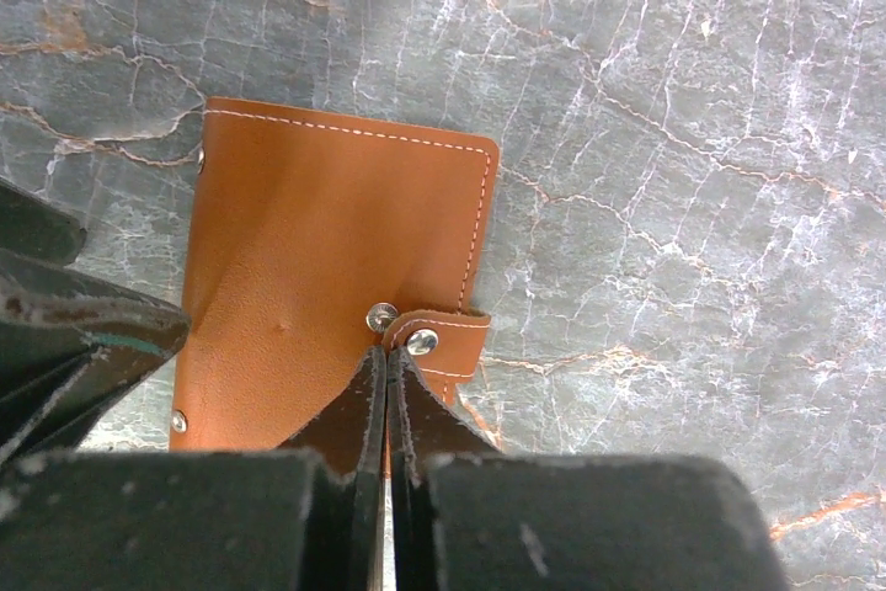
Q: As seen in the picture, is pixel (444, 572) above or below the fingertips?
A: Below
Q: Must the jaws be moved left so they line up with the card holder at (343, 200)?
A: Yes
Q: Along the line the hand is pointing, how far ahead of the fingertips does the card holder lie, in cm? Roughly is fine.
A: 3
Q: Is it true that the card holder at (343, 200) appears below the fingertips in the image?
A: No
